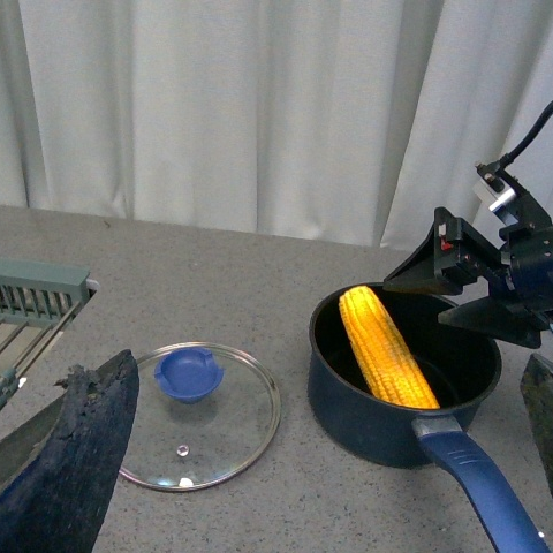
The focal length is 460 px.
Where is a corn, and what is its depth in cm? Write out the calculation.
Location: (391, 369)
Opposite edges: (360, 367), (404, 342)
Size in the image = √((404 - 360)² + (367 - 342)²) = 51 px
True size ≈ 4.6 cm
Depth = focal length × true size / size in the image = 460 × 4.6 / 51 = 41.5 cm
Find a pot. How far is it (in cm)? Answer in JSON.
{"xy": [460, 362], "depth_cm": 44.9}
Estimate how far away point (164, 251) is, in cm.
67.8
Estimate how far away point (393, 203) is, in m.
0.67
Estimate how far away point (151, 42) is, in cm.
60.0
